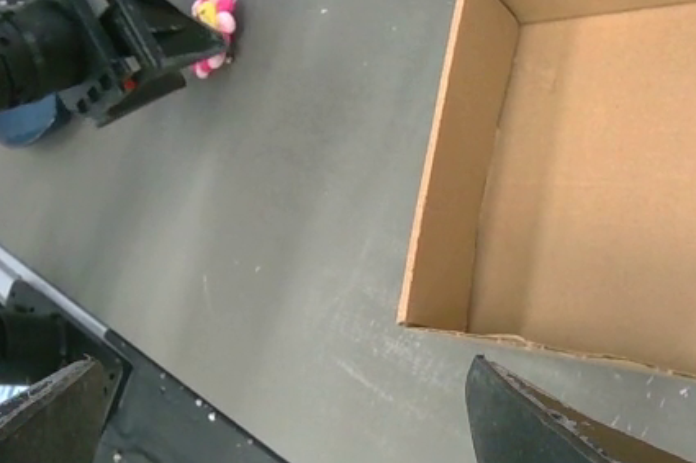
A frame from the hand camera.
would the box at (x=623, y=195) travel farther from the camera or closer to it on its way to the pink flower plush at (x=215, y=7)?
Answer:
farther
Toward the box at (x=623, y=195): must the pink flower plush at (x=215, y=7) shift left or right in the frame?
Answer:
right
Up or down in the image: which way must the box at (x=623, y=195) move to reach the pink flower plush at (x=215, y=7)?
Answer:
up
